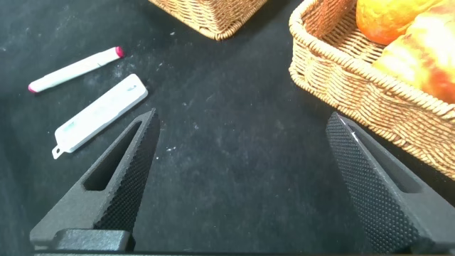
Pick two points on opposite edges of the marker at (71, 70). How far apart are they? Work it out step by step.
Actual span ≈ 15.5 cm
Opposite edges: (28, 89), (122, 50)
Span in the image = √((122 - 28)² + (89 - 50)²) = 102 px
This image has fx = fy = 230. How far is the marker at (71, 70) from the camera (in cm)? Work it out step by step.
Depth = focal length · actual span / span in the image = 230 · 15.5 / 102 = 35.0 cm
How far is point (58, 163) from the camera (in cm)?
28.5
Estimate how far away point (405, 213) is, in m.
0.07
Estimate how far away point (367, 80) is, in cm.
16.7
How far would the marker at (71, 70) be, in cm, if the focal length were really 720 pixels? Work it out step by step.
Depth = focal length · actual span / span in the image = 720 · 15.5 / 102 = 109.4 cm
